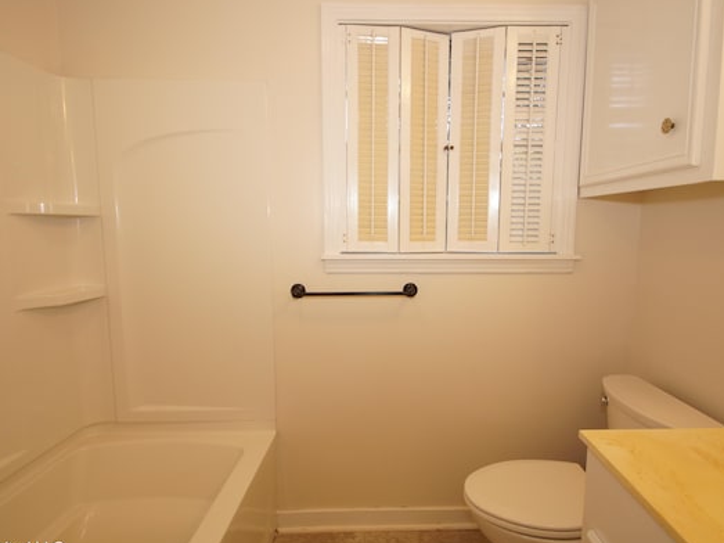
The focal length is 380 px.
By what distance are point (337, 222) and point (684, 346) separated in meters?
1.37

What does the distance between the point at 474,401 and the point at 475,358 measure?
7.6 inches

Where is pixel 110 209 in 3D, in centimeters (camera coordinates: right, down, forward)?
(-101, -25, 163)

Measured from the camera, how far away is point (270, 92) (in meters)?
1.57

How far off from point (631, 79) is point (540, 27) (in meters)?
0.52

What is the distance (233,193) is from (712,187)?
1720mm

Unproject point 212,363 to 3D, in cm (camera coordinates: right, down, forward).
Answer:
(-64, 40, 168)

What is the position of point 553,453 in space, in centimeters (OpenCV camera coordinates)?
(86, 82, 163)

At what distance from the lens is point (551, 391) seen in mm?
1607

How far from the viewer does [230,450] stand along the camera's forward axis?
1585mm

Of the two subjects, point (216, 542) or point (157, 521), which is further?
point (157, 521)

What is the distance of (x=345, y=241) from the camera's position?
160 centimetres

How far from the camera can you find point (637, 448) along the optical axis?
78cm

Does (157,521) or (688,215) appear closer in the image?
(688,215)

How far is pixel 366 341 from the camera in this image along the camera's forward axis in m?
1.64

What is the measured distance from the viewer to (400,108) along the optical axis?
154 cm

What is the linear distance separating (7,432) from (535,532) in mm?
1745

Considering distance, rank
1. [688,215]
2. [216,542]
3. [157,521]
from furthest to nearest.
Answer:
1. [157,521]
2. [688,215]
3. [216,542]

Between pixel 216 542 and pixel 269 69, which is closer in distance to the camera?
pixel 216 542

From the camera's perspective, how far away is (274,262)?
1.63 m

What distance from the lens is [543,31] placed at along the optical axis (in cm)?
147

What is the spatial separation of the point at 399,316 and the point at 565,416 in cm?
86

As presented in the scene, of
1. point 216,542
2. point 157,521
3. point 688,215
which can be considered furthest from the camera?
point 157,521
